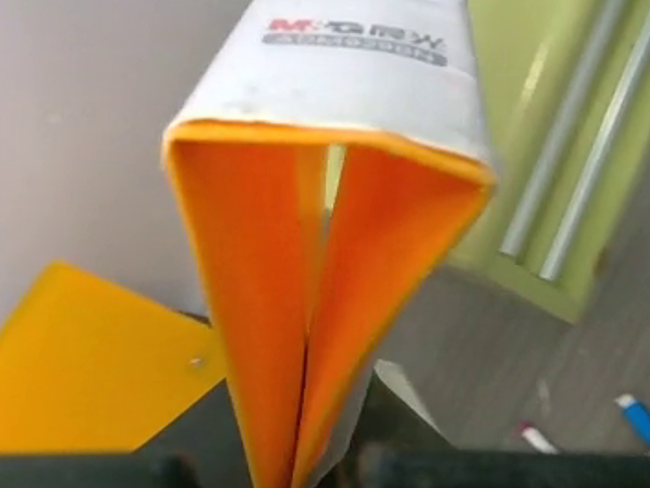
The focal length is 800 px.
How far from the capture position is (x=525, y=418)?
57.4cm

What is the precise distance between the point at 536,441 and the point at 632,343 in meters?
0.094

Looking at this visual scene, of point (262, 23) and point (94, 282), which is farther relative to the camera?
point (94, 282)

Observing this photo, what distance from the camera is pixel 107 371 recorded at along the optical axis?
18.69 inches

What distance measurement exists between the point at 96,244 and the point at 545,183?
15.76 inches

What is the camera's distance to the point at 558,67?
17.39 inches

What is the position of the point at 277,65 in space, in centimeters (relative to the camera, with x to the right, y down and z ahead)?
(-0.5, -1.7, 7.4)

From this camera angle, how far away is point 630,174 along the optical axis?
1.863ft

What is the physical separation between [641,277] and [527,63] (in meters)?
0.197

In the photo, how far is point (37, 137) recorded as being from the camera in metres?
0.623

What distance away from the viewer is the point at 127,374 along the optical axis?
0.483 meters

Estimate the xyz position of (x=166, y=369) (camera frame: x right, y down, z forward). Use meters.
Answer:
(-0.099, 0.077, 0.495)

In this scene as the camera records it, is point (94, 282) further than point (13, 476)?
Yes

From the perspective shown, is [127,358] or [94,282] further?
[127,358]

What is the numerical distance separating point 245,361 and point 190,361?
43.4 centimetres

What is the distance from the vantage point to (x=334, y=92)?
0.070 metres

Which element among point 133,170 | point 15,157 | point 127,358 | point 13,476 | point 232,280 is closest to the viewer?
point 13,476

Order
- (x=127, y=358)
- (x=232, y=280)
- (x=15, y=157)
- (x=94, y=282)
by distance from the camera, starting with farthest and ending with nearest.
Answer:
1. (x=15, y=157)
2. (x=127, y=358)
3. (x=94, y=282)
4. (x=232, y=280)

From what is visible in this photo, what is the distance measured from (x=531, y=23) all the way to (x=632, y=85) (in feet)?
0.383

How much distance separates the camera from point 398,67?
0.075 m

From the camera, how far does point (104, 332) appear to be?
45.6 centimetres

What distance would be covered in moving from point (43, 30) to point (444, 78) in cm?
58.0

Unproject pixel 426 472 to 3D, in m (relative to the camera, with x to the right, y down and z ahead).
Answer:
(0.004, 0.010, 0.034)
